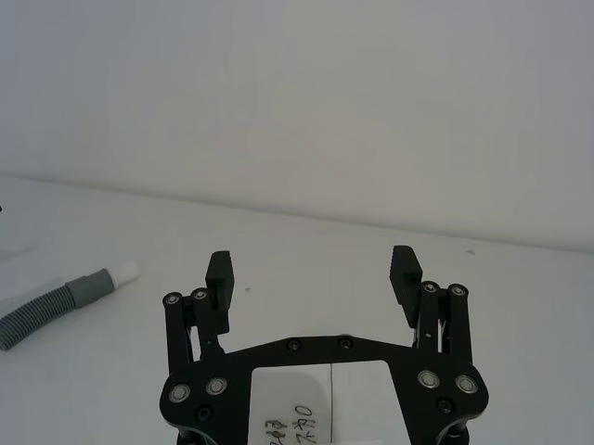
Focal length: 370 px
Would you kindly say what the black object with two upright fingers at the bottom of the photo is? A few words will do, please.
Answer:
A robot gripper
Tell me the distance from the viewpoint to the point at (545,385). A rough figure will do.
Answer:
307 mm
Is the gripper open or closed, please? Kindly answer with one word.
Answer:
Open
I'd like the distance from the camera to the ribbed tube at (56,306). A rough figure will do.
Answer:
328 mm
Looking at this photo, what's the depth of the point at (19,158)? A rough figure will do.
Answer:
552 mm
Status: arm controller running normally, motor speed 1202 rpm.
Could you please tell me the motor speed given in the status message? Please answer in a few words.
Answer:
1202 rpm
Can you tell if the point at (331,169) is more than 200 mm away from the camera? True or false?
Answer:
true
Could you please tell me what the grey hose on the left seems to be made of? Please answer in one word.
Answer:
Plastic
